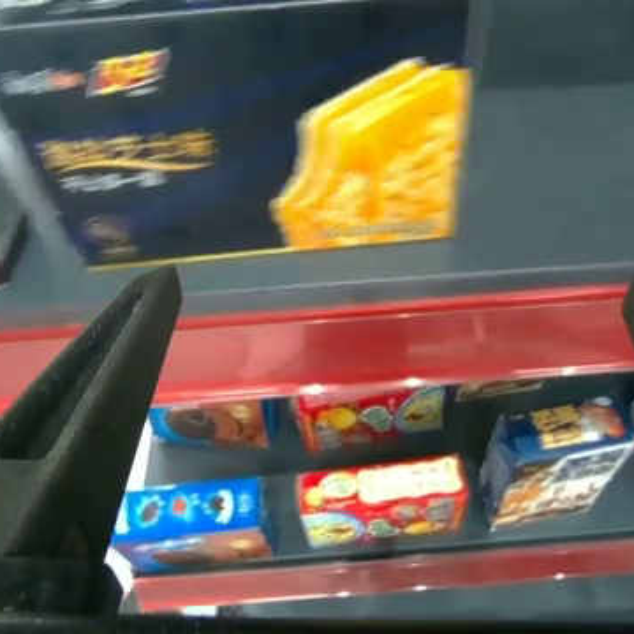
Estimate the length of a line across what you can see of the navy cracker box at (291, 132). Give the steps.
Physical size ~ 14.9 cm
Edge pixels: (16, 132), (464, 132)
Apparent size = 464 - 16 = 448 px
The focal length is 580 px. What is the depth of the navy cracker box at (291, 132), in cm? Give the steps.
Distance from the camera = focal length * physical size / apparent size = 580 * 14.9 / 448 = 19.3 cm
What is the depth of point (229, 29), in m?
0.165
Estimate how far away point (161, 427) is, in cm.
57.5
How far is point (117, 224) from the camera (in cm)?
22.0
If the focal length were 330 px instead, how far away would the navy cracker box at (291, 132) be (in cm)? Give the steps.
Distance from the camera = focal length * physical size / apparent size = 330 * 14.9 / 448 = 11.0 cm
